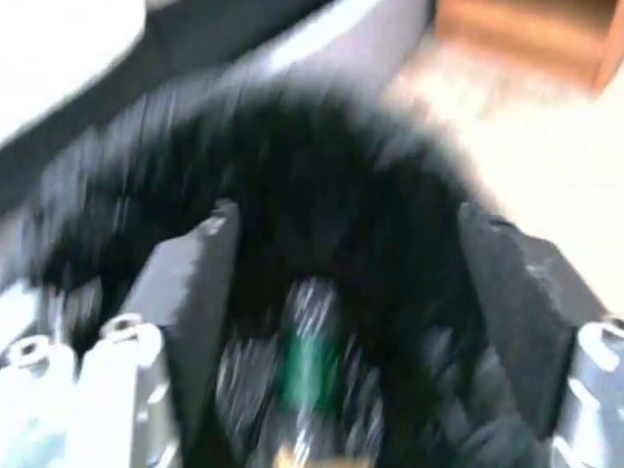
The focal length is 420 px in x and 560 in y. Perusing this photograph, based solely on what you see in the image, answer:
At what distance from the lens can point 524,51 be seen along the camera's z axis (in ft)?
3.106

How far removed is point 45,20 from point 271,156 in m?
0.357

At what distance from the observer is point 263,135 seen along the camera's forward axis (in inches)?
10.56

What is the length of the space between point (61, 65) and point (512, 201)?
0.698 m

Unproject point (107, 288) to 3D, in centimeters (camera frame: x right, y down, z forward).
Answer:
(-11.4, 2.3, 23.2)

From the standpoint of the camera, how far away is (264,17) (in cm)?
73.0

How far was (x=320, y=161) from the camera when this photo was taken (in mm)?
289

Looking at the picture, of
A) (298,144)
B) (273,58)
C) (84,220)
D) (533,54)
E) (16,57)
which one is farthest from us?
(533,54)

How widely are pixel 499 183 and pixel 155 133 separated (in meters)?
0.682

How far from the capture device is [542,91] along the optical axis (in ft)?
2.958

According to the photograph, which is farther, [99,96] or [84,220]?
[99,96]

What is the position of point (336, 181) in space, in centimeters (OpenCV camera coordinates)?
(1.7, -2.8, 29.7)

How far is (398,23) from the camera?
0.942 metres

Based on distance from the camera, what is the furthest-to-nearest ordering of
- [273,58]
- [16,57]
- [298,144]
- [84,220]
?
[273,58] → [16,57] → [298,144] → [84,220]

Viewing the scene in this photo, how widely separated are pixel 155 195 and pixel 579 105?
3.005 feet

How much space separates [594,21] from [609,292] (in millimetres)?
545

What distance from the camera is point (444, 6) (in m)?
1.037

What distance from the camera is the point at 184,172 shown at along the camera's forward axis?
246 millimetres

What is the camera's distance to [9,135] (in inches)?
20.11

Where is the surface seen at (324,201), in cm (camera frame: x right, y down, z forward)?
(0.9, -1.8, 30.5)

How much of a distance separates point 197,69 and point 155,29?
0.297 ft

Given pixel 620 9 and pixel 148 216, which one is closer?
pixel 148 216

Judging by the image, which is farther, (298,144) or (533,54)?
(533,54)
